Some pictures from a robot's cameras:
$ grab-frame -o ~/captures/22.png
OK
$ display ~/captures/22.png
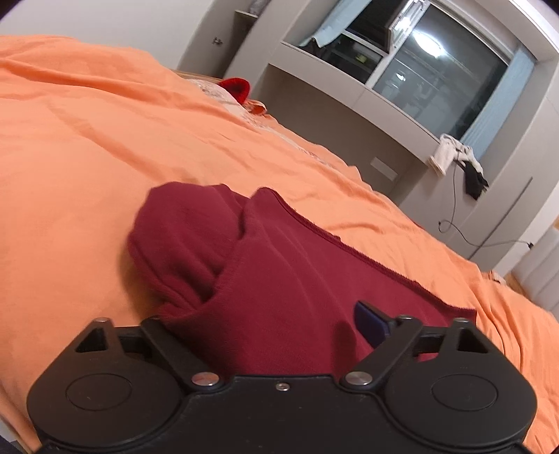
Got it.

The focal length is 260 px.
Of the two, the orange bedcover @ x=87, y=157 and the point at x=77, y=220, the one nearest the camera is the point at x=77, y=220.
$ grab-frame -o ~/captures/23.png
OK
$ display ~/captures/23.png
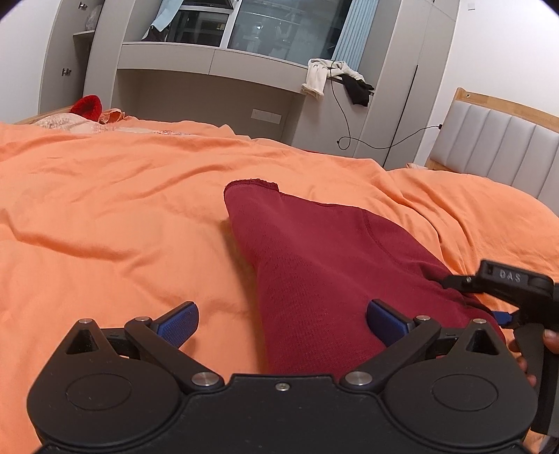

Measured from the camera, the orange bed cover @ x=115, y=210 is 0.25m away.
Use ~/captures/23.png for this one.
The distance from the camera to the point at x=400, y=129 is 1.75m.
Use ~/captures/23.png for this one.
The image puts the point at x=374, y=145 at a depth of 1.79m.
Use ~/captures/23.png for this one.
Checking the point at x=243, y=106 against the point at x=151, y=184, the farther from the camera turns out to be the point at x=243, y=106.
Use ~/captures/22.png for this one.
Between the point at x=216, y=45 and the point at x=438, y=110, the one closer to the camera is the point at x=216, y=45.
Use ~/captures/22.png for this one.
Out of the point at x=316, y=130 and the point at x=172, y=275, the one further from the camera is the point at x=316, y=130.
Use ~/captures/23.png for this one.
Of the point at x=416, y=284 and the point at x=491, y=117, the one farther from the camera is the point at x=491, y=117.
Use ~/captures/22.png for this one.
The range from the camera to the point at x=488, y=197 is 1.49m.
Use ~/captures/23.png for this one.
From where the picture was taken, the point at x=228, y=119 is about 2.02m away.
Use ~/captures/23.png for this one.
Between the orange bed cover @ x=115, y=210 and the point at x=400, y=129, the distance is 2.01m.
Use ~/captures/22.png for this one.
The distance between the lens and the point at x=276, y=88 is 1.97m.
